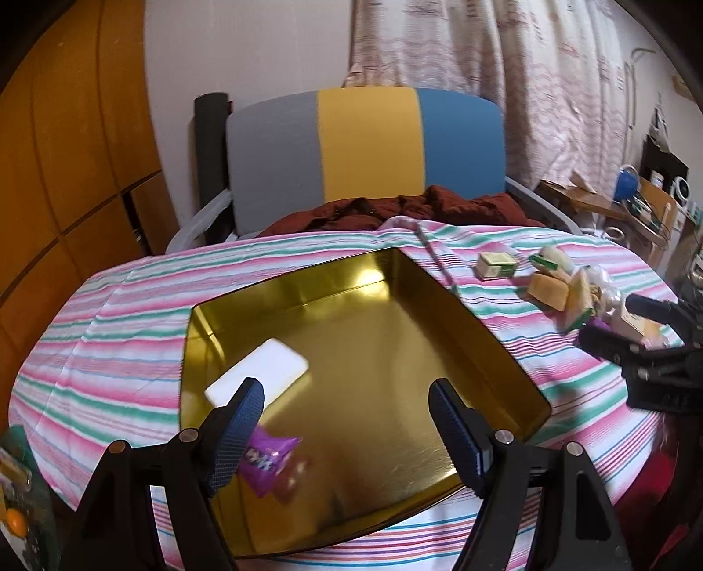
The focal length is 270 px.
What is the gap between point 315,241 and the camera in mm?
489

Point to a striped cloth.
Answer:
[110, 325]

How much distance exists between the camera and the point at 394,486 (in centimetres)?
17.9

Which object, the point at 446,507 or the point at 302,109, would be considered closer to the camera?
the point at 446,507

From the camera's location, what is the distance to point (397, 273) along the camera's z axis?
1.179 feet

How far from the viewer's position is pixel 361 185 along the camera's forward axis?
92.7 centimetres

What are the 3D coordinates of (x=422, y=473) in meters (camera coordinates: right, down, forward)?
(0.063, 0.136, 0.184)

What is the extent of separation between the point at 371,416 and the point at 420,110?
1040 mm

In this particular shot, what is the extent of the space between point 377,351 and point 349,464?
127mm

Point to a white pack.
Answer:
[259,373]

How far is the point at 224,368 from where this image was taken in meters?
0.284

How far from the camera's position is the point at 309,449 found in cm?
20.9

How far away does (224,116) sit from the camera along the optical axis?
2.833ft

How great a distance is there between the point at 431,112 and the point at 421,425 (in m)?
1.052

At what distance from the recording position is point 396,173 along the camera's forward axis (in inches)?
35.44

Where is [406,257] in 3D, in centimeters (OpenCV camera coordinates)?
(7.6, -6.2, 32.7)

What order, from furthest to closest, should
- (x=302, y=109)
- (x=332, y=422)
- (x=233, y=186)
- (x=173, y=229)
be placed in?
(x=173, y=229) → (x=233, y=186) → (x=302, y=109) → (x=332, y=422)

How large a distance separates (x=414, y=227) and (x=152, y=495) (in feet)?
1.879

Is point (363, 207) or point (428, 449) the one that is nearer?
point (428, 449)
